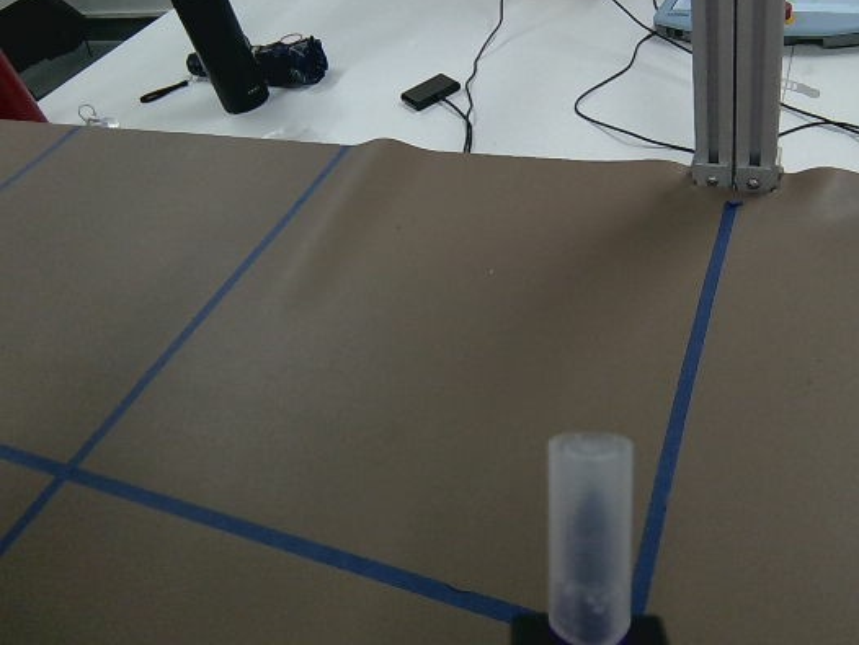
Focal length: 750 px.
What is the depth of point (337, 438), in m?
0.496
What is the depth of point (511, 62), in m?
1.111
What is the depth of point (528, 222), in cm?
63.0
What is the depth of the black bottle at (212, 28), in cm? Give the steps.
True span ~ 6.7 cm
Edges: (191, 39), (235, 18)
Span in pixels = sqrt((235 - 191)**2 + (39 - 18)**2) = 49 px
Depth = focal length * true span / span in pixels = 750 * 6.7 / 49 = 102.6 cm
